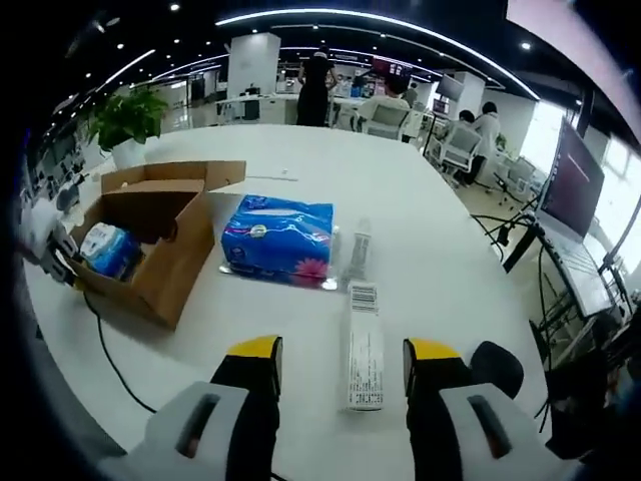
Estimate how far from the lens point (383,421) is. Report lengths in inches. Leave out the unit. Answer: 5.8
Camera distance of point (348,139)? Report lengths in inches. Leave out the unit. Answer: 30.7
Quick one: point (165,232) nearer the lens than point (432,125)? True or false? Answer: True.
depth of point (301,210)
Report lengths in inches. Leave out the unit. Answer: 10.4
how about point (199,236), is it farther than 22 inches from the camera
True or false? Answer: False.
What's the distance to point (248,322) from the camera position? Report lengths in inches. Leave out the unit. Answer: 8.2
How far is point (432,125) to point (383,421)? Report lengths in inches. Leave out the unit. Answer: 148.6
